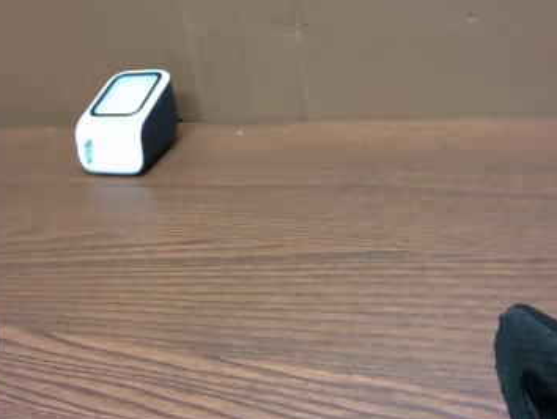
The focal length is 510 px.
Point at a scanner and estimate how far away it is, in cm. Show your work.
Location: (128, 122)
Endpoints: (77, 122), (178, 122)
Apparent span = 178 - 77 = 101 px
Actual span ≈ 12.1 cm
Distance from the camera = focal length · actual span / apparent span = 510 · 12.1 / 101 = 61.1 cm
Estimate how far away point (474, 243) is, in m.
0.394
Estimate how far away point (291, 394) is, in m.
0.299
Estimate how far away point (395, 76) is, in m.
0.604
